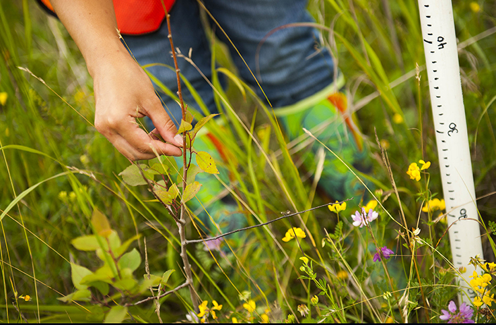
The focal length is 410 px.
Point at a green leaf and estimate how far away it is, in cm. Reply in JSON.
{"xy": [99, 276], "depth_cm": 42.5}
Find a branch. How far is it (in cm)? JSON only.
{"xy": [265, 223], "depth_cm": 53.8}
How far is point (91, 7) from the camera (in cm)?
56.3
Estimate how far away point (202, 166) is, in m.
0.53
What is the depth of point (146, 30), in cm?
80.3
